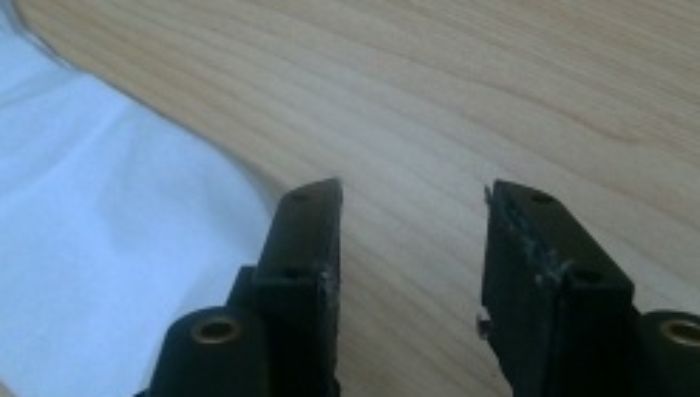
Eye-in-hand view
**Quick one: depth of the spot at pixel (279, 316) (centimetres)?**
It's roughly 8 cm from the lens.

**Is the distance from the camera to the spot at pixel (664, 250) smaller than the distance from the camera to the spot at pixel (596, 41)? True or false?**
True.

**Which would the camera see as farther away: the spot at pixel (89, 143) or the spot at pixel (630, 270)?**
the spot at pixel (89, 143)

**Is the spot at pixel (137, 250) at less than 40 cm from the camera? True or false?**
True.

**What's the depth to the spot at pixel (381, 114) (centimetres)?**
19 cm.

